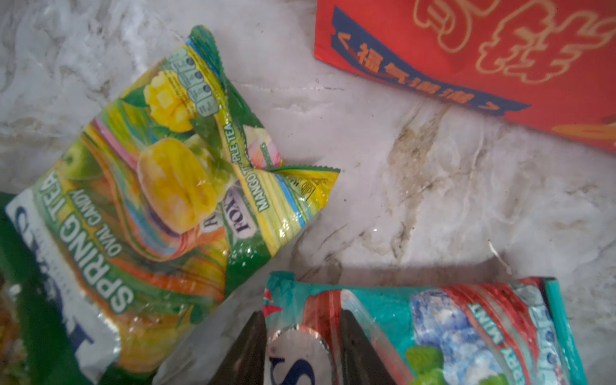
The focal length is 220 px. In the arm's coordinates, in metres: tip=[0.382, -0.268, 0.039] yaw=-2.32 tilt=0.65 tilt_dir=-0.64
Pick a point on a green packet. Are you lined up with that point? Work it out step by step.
Green packet: pixel (170, 202)
Spot straight below the gripper: (302, 327)
Gap right in the image ≈ -0.063 m
Gap up in the image ≈ 0.052 m
Image right, in the arm's axes = (cos(yaw), sin(yaw)) = (cos(-2.32), sin(-2.32)) = (-0.681, -0.732)
Image up, in the arm's axes = (-sin(yaw), cos(yaw)) = (0.732, -0.681)
Move = gap right * image right + gap up * image up = -0.063 * (-0.681, -0.732) + 0.052 * (0.732, -0.681) = (0.081, 0.011) m
Target = tip + move = (0.382, -0.268) + (0.081, 0.011) = (0.463, -0.257) m
Distance to move = sqrt(0.081^2 + 0.011^2) = 0.082 m
Lined up (within 0.02 m)? 0.082 >= 0.02, so no
